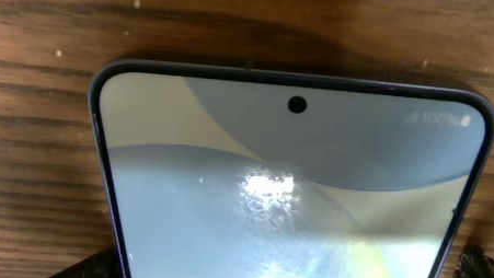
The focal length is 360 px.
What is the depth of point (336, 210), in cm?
8.1
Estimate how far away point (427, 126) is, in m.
0.07
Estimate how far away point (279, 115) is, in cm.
7.0
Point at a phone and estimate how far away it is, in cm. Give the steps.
Pixel: (295, 220)
Endpoints: (107, 200), (469, 200)
Size in pixels = 469 - 107 = 362 px
Real size ≈ 8.2 cm
Distance = focal length × real size / size in pixels = 360 × 8.2 / 362 = 8.2 cm
